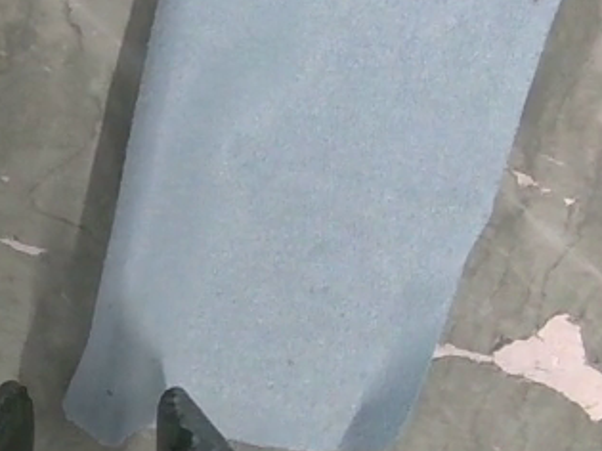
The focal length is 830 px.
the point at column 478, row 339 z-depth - 17 centimetres.
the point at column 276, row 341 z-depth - 16 centimetres.
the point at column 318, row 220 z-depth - 15 centimetres.
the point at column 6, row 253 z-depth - 14 centimetres.
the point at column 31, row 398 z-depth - 14 centimetres.
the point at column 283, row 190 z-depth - 15 centimetres.
